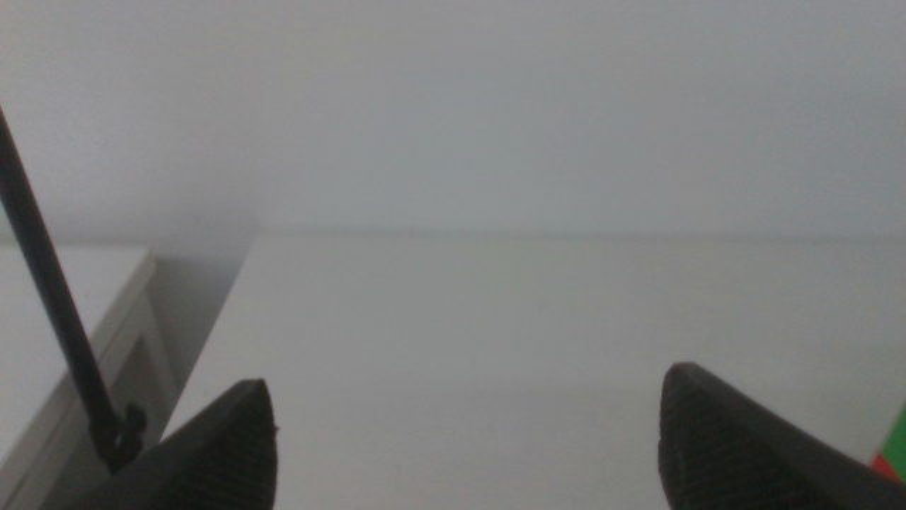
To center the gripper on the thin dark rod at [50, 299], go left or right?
Left.
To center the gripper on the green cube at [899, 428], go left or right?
Right.
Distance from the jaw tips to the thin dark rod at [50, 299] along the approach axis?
About 29.2 cm.
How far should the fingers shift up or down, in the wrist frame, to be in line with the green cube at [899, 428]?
Down by 16.1 cm.
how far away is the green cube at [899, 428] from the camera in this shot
About 38.1 cm.
